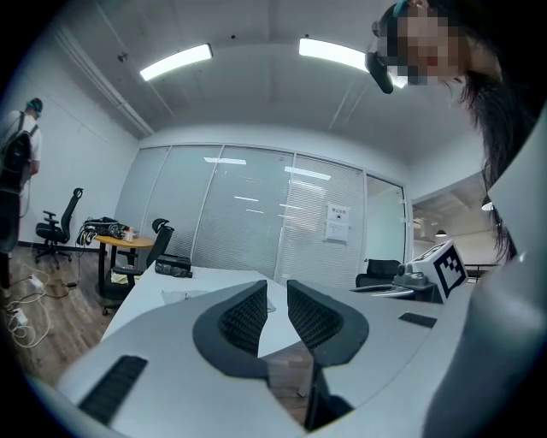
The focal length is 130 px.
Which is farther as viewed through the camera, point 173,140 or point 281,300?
point 173,140

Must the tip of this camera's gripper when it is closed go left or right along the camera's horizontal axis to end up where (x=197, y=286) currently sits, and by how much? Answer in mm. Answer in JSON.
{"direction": "left", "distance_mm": 466}

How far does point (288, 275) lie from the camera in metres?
1.428

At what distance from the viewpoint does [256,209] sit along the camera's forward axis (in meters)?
1.568

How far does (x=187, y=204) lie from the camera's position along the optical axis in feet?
5.129

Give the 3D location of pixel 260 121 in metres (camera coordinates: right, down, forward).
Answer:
(-0.234, -1.589, 1.823)

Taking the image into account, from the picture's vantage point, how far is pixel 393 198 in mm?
1660

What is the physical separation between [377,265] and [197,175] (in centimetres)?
236.2

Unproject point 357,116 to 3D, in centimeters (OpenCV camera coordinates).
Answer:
(151.9, -185.0, 175.7)

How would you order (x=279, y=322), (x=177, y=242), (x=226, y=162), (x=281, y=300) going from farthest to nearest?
(x=226, y=162) > (x=177, y=242) > (x=281, y=300) > (x=279, y=322)

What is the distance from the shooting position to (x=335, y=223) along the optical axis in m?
1.539

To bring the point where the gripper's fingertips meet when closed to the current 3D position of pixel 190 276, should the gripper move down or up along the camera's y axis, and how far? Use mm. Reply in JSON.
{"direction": "down", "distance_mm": 346}

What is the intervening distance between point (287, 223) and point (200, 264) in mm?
1206

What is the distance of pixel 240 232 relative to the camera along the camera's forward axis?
1518mm

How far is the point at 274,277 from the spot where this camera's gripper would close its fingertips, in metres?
1.459

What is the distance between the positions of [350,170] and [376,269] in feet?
4.623

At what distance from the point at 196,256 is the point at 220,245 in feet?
1.182

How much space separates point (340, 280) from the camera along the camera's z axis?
141.6 centimetres

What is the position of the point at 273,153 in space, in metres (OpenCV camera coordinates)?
(-0.021, -0.910, 1.715)

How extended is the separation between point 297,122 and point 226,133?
116.0 cm

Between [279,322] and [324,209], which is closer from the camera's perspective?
[279,322]

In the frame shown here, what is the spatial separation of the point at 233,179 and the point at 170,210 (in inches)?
40.16

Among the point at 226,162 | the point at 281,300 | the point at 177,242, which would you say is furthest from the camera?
the point at 226,162

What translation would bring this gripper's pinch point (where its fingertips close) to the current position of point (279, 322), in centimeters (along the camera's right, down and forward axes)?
(1.6, 41.3, 36.9)

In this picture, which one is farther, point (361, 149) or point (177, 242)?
point (361, 149)

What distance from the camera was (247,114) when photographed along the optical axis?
1851 millimetres

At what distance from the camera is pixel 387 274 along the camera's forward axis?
863mm
